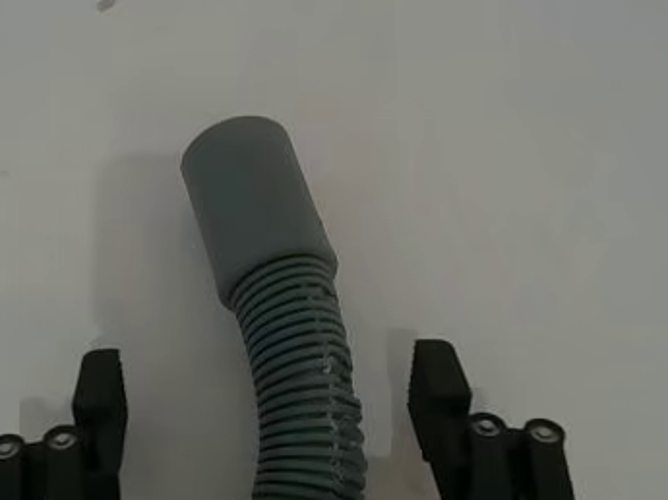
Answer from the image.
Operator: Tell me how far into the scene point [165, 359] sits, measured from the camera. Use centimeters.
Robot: 16.5 cm
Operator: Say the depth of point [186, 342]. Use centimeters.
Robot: 16.7 cm
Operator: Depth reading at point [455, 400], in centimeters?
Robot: 15.7 cm
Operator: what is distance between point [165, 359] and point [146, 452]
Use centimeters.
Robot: 2.1 cm
